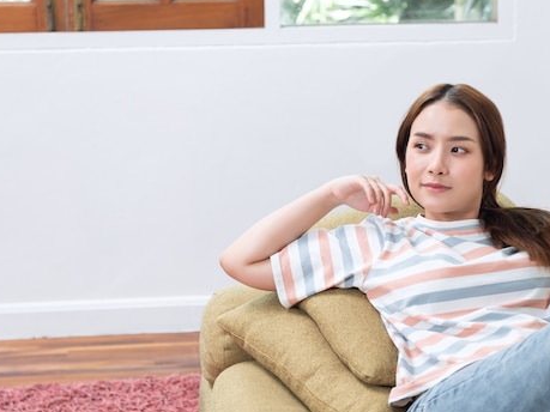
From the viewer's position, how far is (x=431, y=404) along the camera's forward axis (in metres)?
1.59

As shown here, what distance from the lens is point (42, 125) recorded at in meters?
3.38

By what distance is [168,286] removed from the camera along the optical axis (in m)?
3.51

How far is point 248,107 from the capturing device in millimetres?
3405

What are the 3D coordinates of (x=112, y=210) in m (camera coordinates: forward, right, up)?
(3.44, -0.53, -0.01)

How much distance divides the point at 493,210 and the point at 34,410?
1419 mm

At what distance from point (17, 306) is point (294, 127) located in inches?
42.3

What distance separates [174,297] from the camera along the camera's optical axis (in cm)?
351

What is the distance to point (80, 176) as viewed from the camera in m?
3.42

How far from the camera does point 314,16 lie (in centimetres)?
352

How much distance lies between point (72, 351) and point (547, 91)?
1746 millimetres

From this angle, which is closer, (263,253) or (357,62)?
(263,253)

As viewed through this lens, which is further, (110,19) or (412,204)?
(110,19)

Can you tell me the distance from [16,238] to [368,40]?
4.31ft

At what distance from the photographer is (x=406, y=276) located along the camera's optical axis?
1.77 meters

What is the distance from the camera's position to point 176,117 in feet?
11.2

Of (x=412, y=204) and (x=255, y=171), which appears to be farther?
(x=255, y=171)

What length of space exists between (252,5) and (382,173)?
2.28 ft

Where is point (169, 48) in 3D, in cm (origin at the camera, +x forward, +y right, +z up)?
(338, -34, 50)

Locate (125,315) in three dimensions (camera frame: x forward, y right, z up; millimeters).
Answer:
(3490, -492, -360)

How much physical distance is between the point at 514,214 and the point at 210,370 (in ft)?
2.13
